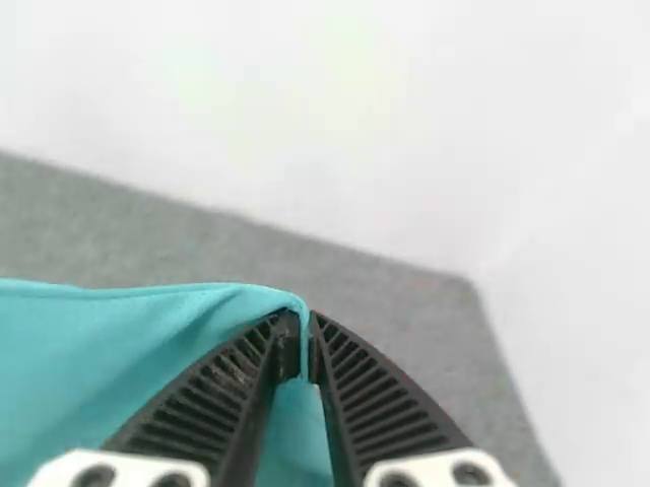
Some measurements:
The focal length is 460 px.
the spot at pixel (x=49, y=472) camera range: 69 millimeters
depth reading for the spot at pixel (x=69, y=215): 479 millimeters
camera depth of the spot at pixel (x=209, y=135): 515 millimeters
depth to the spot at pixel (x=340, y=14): 439 millimeters
